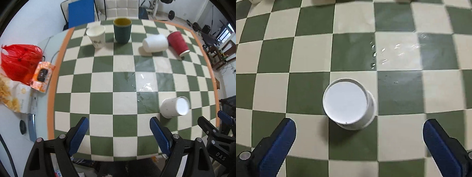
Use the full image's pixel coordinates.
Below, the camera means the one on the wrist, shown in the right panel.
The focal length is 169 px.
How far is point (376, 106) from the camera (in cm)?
27.1
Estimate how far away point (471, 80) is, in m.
0.27
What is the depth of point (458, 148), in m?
0.08
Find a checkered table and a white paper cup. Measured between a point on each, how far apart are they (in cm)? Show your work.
Checkered table: at (316, 51), depth: about 30.8 cm
White paper cup: at (348, 107), depth: about 18.8 cm
Offset in the image plane: about 10.5 cm
Depth offset = 30.8 - 18.8 = 12.0 cm
Straight-line distance = sqrt(offset in the image plane^2 + depth offset^2) = sqrt(10.5^2 + 12.0^2) = 15.9 cm
